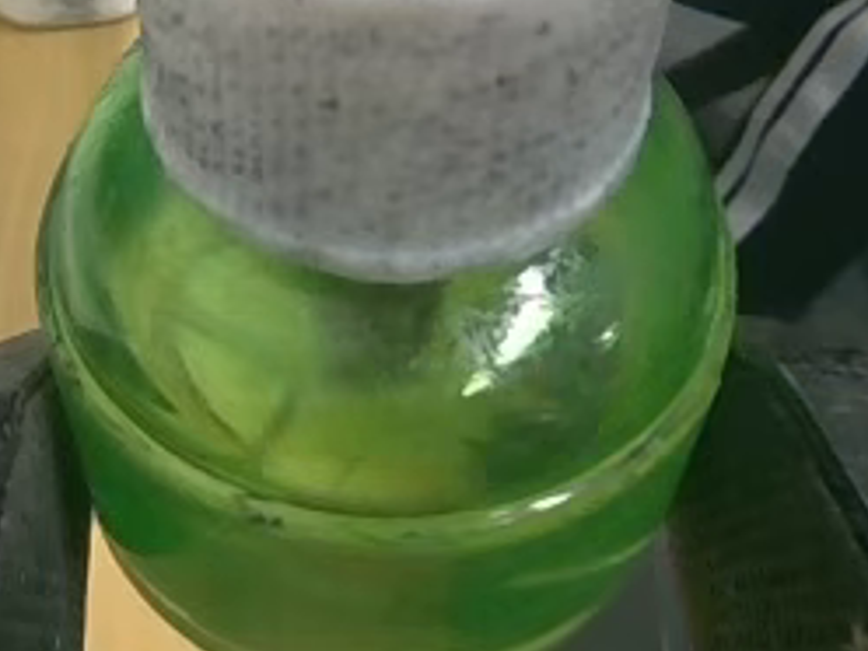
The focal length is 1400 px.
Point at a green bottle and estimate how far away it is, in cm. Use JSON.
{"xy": [376, 488], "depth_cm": 7.3}
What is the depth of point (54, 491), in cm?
8.5
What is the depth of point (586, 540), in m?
0.079
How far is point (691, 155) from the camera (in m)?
0.080
